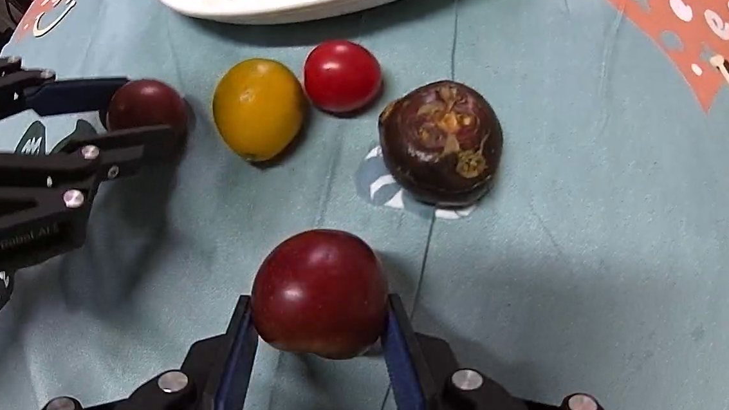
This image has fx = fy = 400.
Q: Does moving the dark brown knobbly fruit at pixel (442,139) a short way to the left in the image take it farther from the yellow fruit at pixel (260,108)?
A: No.
Q: If a person described the red plum as being to the left of the dark brown knobbly fruit at pixel (442,139) here, did they make an error?
A: No.
Q: Sliding a ruler held flat across the picture from its bottom edge upward, which of the red plum or the yellow fruit at pixel (260,108) does the ruler reach first?
A: The red plum.
